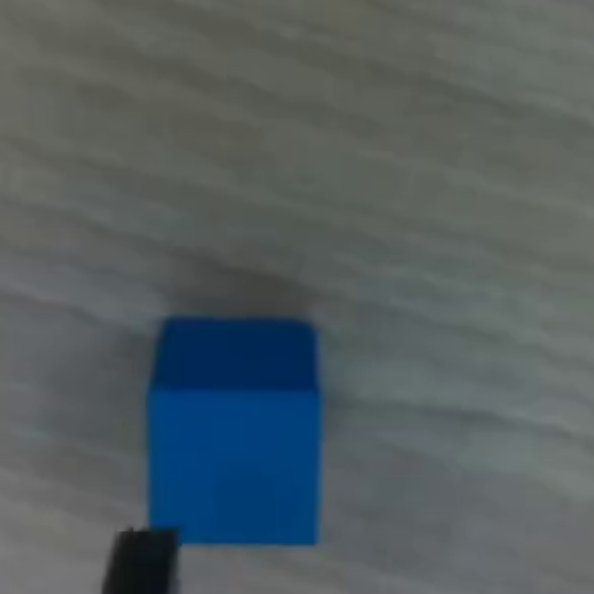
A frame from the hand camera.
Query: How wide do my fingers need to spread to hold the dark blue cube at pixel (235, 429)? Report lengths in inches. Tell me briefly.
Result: 1.0 inches
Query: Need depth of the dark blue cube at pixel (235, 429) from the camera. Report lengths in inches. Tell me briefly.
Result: Maybe 7.1 inches.
